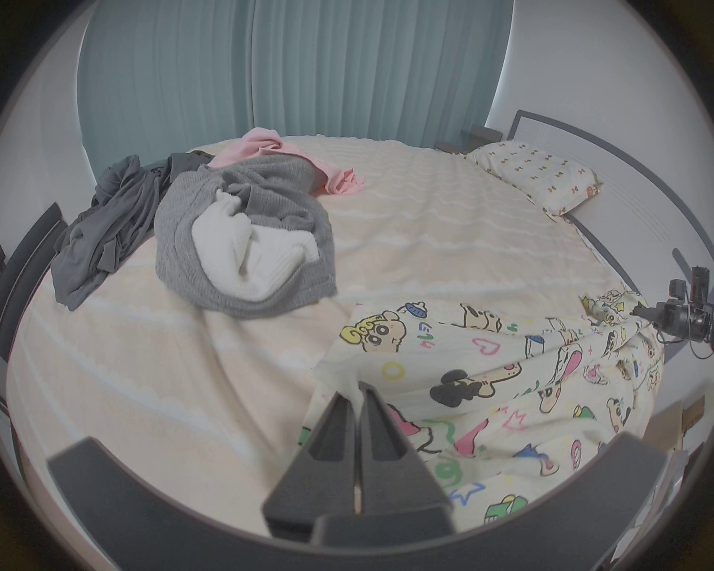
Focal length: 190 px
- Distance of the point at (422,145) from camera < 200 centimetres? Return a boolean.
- True
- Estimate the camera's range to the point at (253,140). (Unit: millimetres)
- Close to 254 millimetres.
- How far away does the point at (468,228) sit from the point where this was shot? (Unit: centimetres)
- Somewhere near 29.4 centimetres.
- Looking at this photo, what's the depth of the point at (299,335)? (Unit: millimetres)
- Somewhere near 144 millimetres.
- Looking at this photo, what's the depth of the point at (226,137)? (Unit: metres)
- Depth: 0.923 metres.
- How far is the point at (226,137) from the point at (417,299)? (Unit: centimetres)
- Estimated: 153.9 centimetres.
